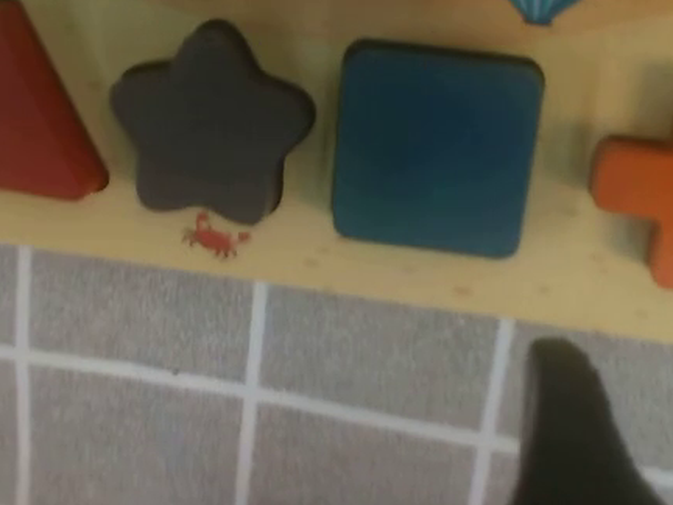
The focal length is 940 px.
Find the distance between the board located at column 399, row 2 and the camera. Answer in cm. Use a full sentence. The board located at column 399, row 2 has a depth from the camera of 16.7 cm.
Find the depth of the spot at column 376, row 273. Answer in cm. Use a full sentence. The image puts the spot at column 376, row 273 at a depth of 18.6 cm.
